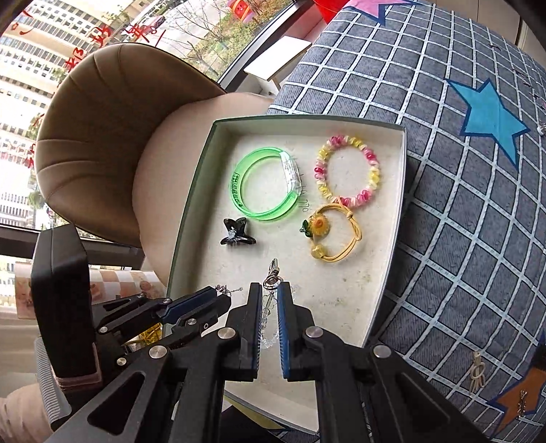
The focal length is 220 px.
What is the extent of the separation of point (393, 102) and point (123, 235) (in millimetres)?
634

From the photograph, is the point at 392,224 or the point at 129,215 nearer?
the point at 392,224

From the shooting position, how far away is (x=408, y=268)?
0.166 meters

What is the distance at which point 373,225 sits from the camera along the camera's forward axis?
18.4 cm

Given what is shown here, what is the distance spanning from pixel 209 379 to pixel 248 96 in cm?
51.9

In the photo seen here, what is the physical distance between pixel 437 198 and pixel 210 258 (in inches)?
9.77

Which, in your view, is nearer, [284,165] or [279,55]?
[284,165]

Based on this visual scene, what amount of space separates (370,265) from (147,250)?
525 millimetres

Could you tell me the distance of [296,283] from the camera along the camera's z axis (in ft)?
0.661

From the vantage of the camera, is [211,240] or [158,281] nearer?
[211,240]

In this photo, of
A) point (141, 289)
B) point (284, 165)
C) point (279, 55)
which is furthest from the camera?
point (279, 55)

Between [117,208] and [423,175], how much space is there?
685 mm

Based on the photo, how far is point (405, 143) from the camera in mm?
154

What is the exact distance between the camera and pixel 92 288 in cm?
50.4

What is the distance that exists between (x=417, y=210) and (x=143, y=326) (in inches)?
10.09

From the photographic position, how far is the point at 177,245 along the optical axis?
0.766ft

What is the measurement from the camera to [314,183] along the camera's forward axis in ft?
0.696

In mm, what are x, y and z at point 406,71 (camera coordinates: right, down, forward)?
(164, -188, 190)

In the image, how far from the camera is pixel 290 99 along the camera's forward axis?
246mm

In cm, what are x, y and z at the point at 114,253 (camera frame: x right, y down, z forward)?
(-71.2, 13.3, 80.8)

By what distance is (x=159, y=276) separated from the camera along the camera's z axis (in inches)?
18.25

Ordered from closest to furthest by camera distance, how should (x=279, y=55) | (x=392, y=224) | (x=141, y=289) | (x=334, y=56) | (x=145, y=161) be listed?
1. (x=392, y=224)
2. (x=334, y=56)
3. (x=145, y=161)
4. (x=141, y=289)
5. (x=279, y=55)

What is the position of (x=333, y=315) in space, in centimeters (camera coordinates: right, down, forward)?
(5.5, 8.4, 18.3)
